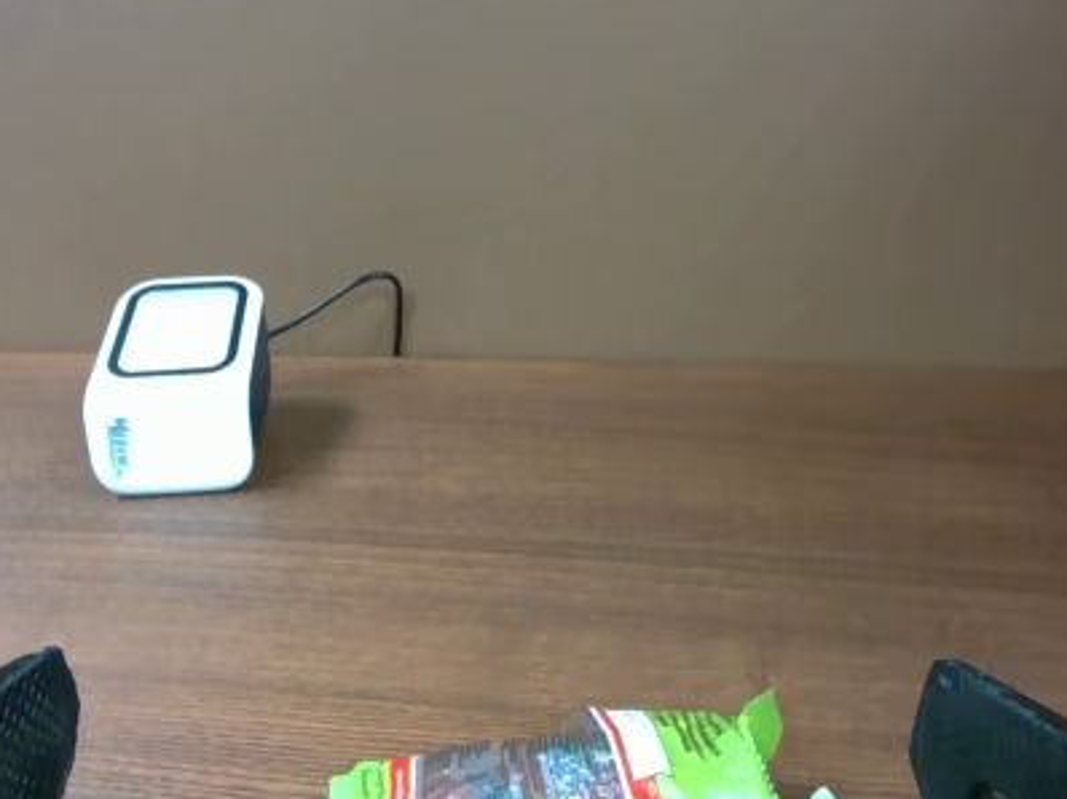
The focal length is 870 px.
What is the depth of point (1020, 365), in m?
0.599
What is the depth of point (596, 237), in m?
0.593
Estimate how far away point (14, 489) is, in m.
0.492
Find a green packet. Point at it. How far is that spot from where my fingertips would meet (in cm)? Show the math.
Where the fingertips would meet: at (493, 701), depth ≈ 9.5 cm
Green packet: at (631, 789), depth ≈ 24.0 cm
Forward = object depth - fingertip depth = 24.0 - 9.5 = 14.5 cm
Right of the fingertips ≈ 3.8 cm
Down from the fingertips ≈ 7.8 cm
Straight-line distance = √(forward² + right² + down²) = √(14.5² + 3.8² + 7.8²) = 16.9 cm
